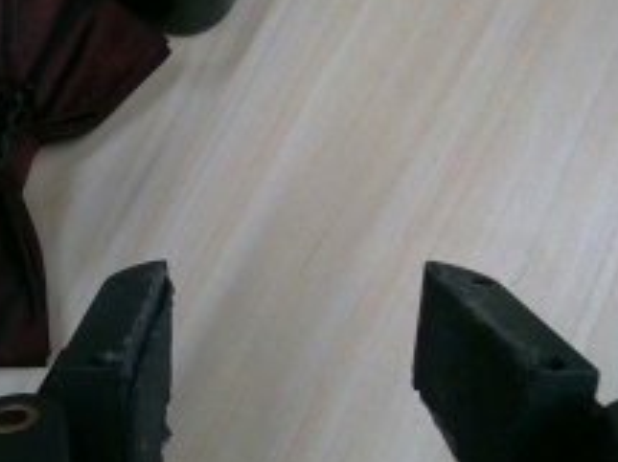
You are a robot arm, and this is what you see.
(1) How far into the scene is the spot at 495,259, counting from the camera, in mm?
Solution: Roughly 195 mm from the viewpoint.
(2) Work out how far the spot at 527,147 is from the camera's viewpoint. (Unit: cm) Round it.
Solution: 21 cm, roughly.
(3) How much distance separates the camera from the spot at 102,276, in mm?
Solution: 179 mm, roughly.
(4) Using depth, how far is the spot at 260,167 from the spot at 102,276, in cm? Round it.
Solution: About 6 cm.
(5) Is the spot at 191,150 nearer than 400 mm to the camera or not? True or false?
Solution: true
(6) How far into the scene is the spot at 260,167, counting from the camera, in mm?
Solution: Roughly 194 mm.
